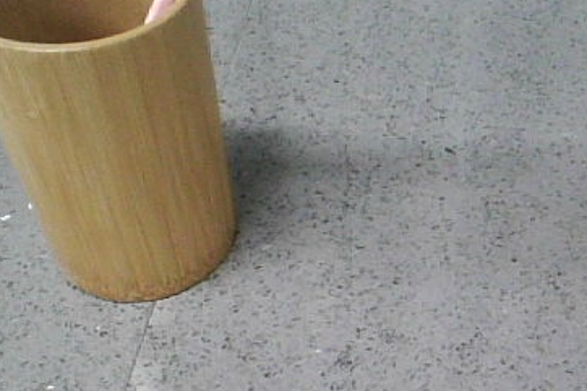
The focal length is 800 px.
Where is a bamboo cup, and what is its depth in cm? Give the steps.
Position in the image: (99, 99)
Endpoints: (6, 147), (209, 57)
Apparent span = √((209 − 6)² + (147 − 57)²) = 222 px
Real span ≈ 7.7 cm
Distance from the camera = focal length × real span ÷ apparent span = 800 × 7.7 ÷ 222 = 27.7 cm
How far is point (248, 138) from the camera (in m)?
0.41
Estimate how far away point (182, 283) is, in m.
0.34
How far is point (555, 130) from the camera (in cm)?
41.9
